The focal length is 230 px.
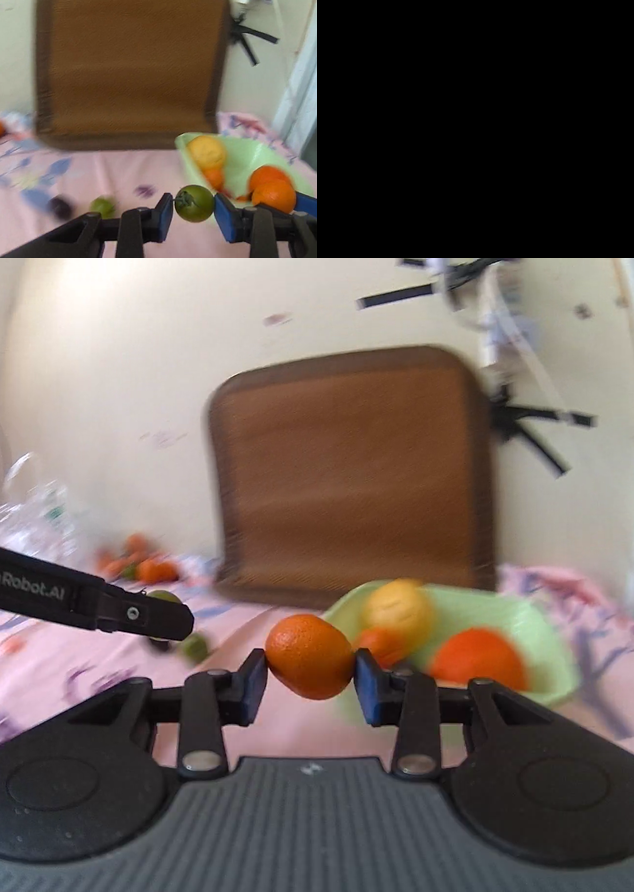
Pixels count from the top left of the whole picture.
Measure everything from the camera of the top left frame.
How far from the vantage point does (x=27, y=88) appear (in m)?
0.376

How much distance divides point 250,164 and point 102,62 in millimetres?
321

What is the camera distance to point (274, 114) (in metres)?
0.626

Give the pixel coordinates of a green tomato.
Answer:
[195, 203]

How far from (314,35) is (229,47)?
0.913 ft

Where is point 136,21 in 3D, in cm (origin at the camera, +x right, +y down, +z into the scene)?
(-4.4, -19.1, 37.4)

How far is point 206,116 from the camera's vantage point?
0.507 m

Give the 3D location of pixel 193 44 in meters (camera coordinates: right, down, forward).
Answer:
(0.063, -0.167, 0.424)

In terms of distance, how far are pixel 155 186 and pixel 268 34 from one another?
0.460m

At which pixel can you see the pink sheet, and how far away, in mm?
(117, 173), 312 mm

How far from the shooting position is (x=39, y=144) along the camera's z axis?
34.5 centimetres

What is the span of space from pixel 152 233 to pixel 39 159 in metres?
0.272

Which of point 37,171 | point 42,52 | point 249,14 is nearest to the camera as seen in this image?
point 37,171

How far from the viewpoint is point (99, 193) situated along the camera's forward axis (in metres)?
0.267

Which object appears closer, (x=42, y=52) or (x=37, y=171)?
(x=37, y=171)

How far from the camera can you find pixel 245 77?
0.530 metres

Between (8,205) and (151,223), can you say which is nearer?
(151,223)

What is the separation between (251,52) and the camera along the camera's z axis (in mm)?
495

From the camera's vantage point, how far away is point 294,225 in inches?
3.03
